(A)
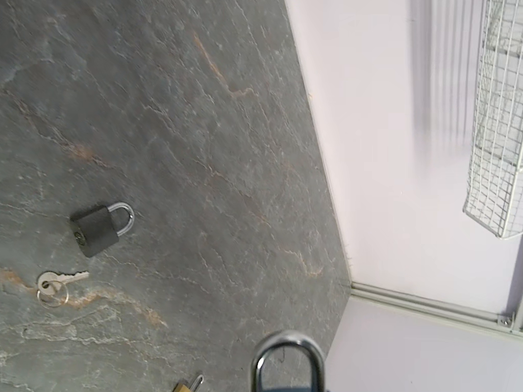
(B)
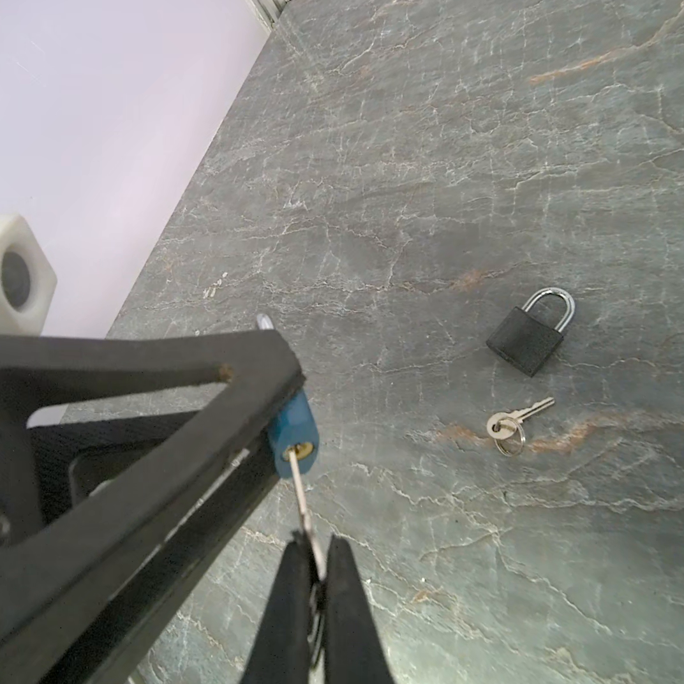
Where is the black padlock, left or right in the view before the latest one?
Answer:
left
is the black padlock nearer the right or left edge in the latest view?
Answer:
right
